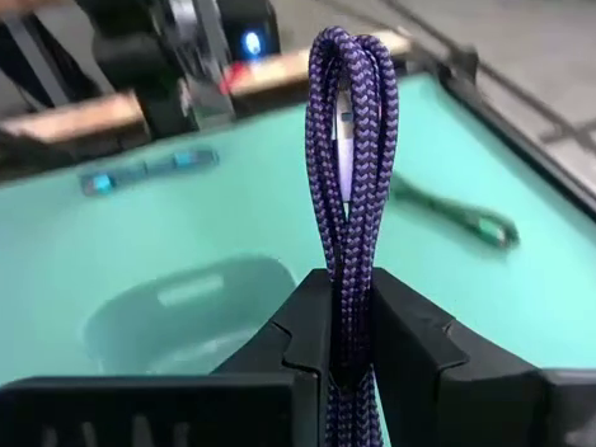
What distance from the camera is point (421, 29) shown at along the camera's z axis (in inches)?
94.60

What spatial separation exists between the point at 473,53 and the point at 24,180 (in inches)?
23.12

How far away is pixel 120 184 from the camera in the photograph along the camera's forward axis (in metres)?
0.476

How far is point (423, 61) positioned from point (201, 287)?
0.443 m

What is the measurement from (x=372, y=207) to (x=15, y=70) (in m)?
1.719

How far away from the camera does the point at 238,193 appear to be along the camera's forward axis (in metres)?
0.441

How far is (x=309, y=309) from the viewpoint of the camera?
80mm

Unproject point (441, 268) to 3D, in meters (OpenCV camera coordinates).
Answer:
(0.122, 0.038, 0.345)

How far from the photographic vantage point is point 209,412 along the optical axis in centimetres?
3.5

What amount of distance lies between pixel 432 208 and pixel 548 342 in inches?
5.95

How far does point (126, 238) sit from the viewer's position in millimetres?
419

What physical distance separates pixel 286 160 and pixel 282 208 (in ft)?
0.246

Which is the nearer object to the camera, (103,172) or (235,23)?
(103,172)

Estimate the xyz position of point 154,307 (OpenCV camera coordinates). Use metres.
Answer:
(-0.101, 0.060, 0.298)

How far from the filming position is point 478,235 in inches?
14.33

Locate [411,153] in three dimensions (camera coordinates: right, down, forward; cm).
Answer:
(12.5, -7.8, 45.0)

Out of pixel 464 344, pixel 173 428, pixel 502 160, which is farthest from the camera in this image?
pixel 502 160

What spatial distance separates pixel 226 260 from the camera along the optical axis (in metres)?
0.289

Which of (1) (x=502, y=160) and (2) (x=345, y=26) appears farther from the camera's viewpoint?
(2) (x=345, y=26)

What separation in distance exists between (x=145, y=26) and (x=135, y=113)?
0.158 metres

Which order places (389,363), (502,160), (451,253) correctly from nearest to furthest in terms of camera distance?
(389,363) → (451,253) → (502,160)

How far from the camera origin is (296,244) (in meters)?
0.385

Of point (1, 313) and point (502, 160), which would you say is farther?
point (502, 160)
